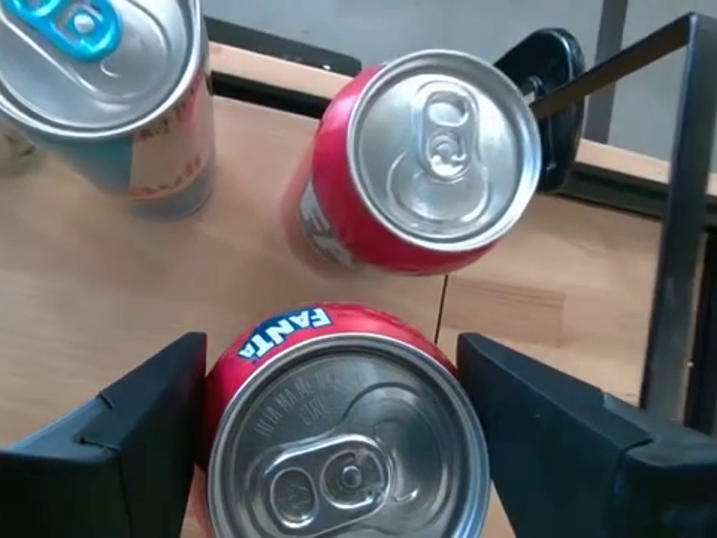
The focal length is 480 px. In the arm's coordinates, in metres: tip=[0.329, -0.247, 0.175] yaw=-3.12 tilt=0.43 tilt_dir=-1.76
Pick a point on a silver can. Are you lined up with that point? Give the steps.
Silver can: pixel (88, 66)
Going straight down, the gripper lands at: (346, 353)
Error right in the picture ~ -0.059 m
Error up in the picture ~ 0.064 m
Picture right, in the arm's axes = (cos(yaw), sin(yaw)) = (cos(-3.12), sin(-3.12)) = (-1.000, -0.022)
Picture up, in the arm's axes = (-sin(yaw), cos(yaw)) = (0.022, -1.000)
Move = error right * picture right + error up * picture up = -0.059 * (-1.000, -0.022) + 0.064 * (0.022, -1.000) = (0.060, -0.063) m
Target = tip + move = (0.329, -0.247) + (0.060, -0.063) = (0.389, -0.310) m
Distance to move = sqrt(0.060**2 + (-0.063)**2) = 0.087 m
Lined up (within 0.02 m)? 0.087 >= 0.02, so no
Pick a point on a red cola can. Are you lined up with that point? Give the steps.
Red cola can: pixel (411, 189)
Going straight down, the gripper lands at: (346, 353)
Error right in the picture ~ 0.022 m
Error up in the picture ~ 0.043 m
Picture right, in the arm's axes = (cos(yaw), sin(yaw)) = (cos(-3.12), sin(-3.12)) = (-1.000, -0.022)
Picture up, in the arm's axes = (-sin(yaw), cos(yaw)) = (0.022, -1.000)
Move = error right * picture right + error up * picture up = 0.022 * (-1.000, -0.022) + 0.043 * (0.022, -1.000) = (-0.021, -0.043) m
Target = tip + move = (0.329, -0.247) + (-0.021, -0.043) = (0.308, -0.290) m
Distance to move = sqrt((-0.021)**2 + (-0.043)**2) = 0.048 m
Lined up (within 0.02 m)? 0.048 >= 0.02, so no
